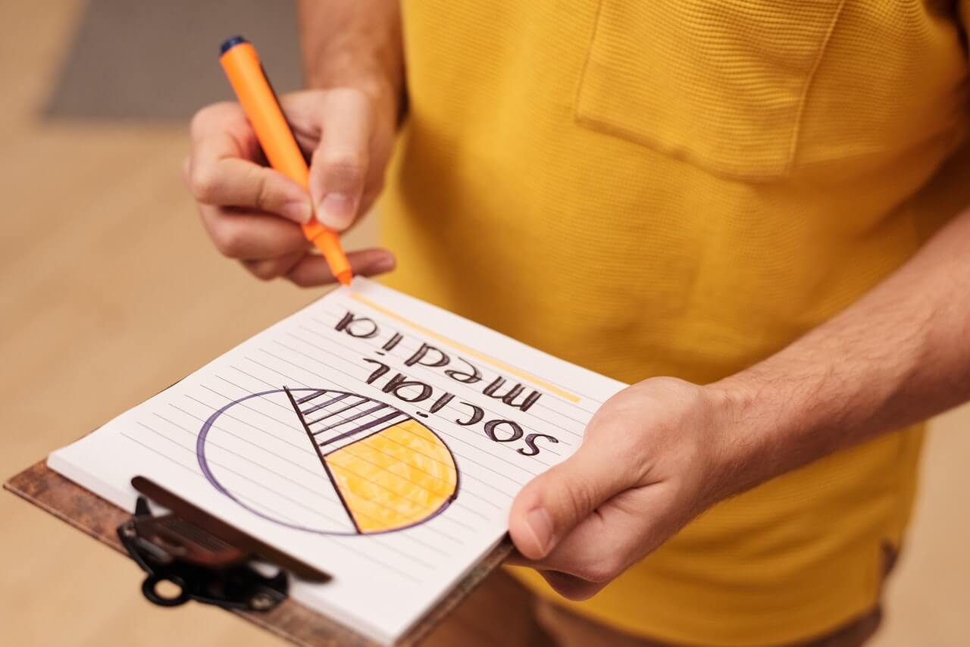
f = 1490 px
The span of the hand-drawn pie chart along its longest direction is 11 centimeters.
Between the black metal clip and the orange marker located at 277,139, the more distant from the lens is the orange marker.
Of the yellow underline and the purple circle outline, nearest the camera position is the purple circle outline.
The hand-drawn pie chart sits 61 centimeters from the camera.
Measured end to end, the yellow underline is approximately 11 centimeters.
